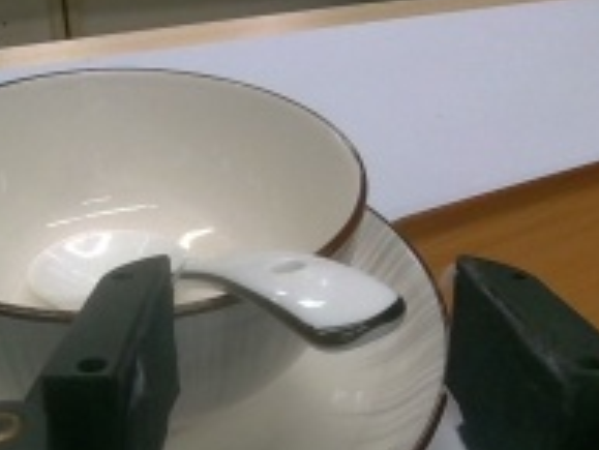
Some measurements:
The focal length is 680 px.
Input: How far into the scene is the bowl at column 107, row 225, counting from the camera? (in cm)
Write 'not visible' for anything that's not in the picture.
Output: 20.7 centimetres
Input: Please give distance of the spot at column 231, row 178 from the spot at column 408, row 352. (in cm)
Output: 7.3 centimetres
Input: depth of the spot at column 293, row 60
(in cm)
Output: 42.3 centimetres
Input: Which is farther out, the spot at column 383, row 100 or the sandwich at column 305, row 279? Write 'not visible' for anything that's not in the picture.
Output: not visible
